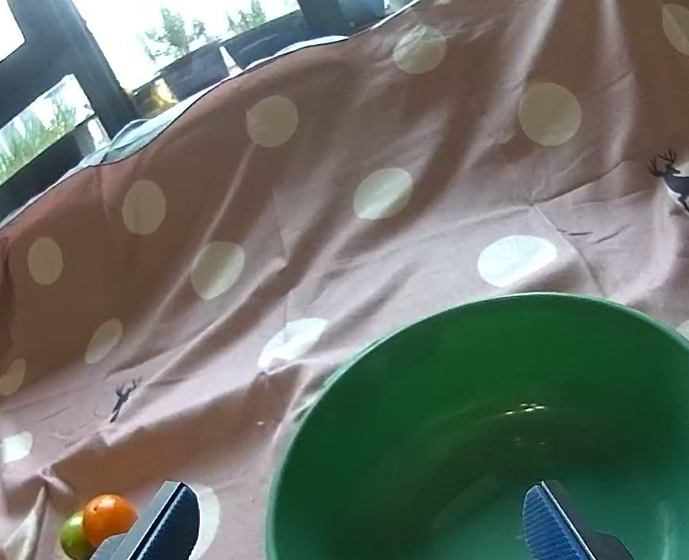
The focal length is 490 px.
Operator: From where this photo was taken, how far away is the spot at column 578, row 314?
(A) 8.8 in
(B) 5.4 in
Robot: A
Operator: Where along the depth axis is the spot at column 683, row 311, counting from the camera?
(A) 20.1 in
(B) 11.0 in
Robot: B
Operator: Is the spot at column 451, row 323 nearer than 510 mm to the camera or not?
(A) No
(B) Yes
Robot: B
